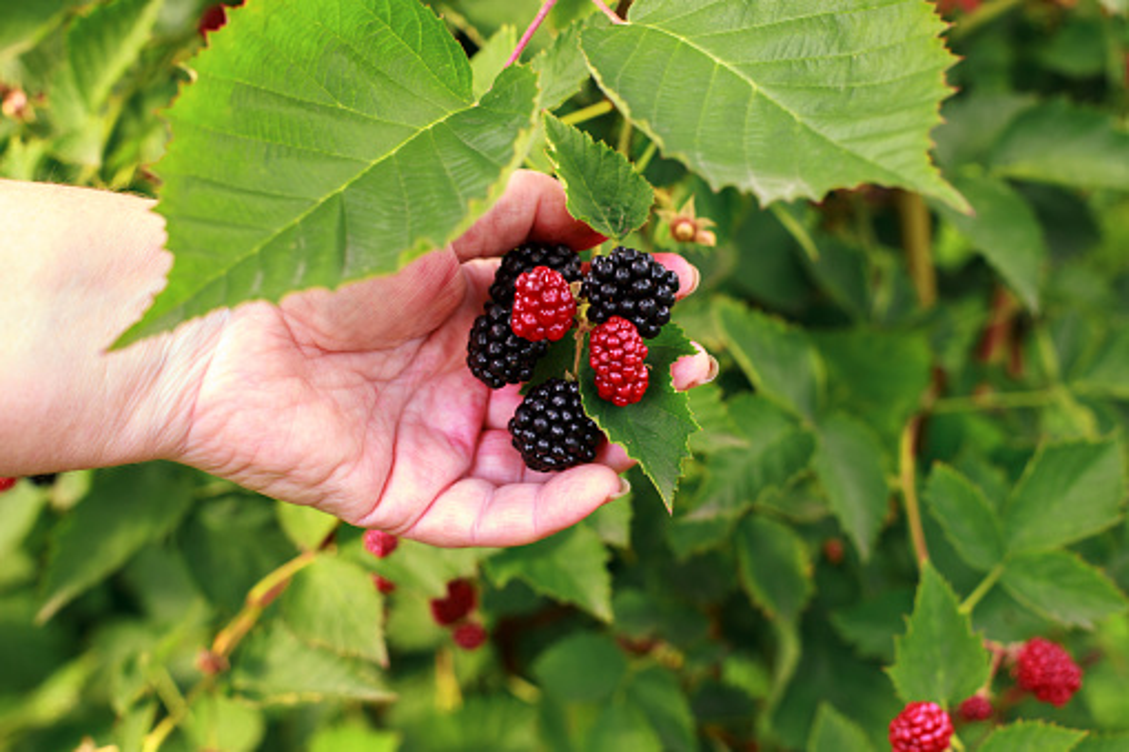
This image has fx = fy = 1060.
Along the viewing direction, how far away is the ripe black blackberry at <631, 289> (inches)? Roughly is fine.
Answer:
Around 11 inches.
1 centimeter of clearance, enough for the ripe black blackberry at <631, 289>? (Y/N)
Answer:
N
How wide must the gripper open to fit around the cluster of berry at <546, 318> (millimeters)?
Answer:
roughly 49 millimeters
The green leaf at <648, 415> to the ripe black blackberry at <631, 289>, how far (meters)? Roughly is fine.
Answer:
I'd say 0.03 meters.
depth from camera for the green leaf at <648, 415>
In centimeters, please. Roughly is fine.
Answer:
I'd estimate 29 centimeters.
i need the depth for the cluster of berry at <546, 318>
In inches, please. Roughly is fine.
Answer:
11 inches or so.
